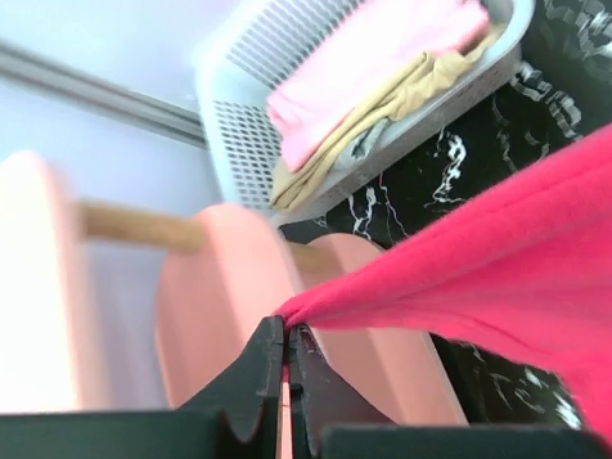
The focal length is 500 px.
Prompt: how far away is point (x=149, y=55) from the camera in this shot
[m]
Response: 0.605 meters

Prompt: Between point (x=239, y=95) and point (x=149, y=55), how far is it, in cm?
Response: 11.7 centimeters

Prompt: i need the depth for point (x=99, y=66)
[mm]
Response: 592 millimeters

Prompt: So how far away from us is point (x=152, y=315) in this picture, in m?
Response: 0.499 meters

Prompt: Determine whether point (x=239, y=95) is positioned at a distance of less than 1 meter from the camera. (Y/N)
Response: Y

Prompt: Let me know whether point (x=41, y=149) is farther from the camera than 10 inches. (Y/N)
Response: Y

